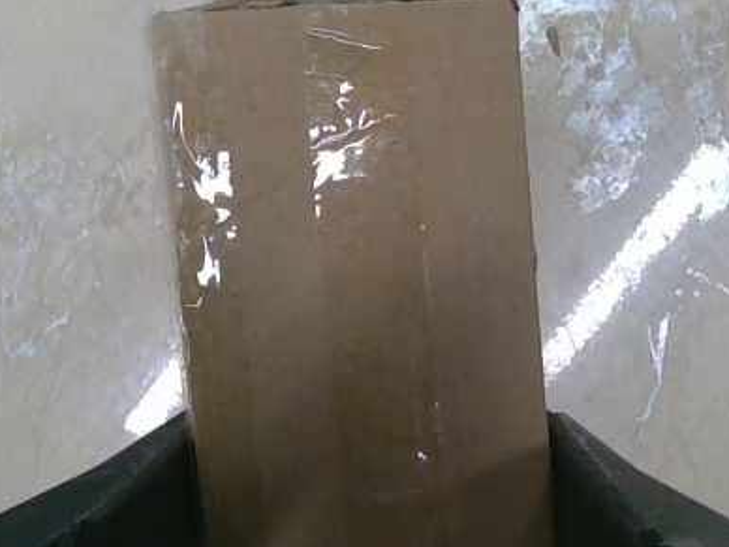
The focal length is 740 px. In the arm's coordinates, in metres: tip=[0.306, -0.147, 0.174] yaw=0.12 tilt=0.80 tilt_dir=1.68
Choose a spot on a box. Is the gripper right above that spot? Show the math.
Box: at (346, 126)
Where the gripper would land: (379, 423)
Error right in the image ≈ -0.006 m
Error up in the image ≈ 0.054 m
Image right, in the arm's axes = (cos(yaw), sin(yaw)) = (cos(0.12), sin(0.12)) = (0.993, 0.120)
Image up, in the arm's axes = (-sin(yaw), cos(yaw)) = (-0.120, 0.993)
Move = error right × image right + error up × image up = -0.006 × (0.993, 0.120) + 0.054 × (-0.120, 0.993) = (-0.012, 0.053) m
Target = tip + move = (0.306, -0.147) + (-0.012, 0.053) = (0.294, -0.094) m
Distance to move = √((-0.012)² + 0.053²) = 0.054 m
Lined up (within 0.02 m)? 0.054 ≥ 0.02, so no
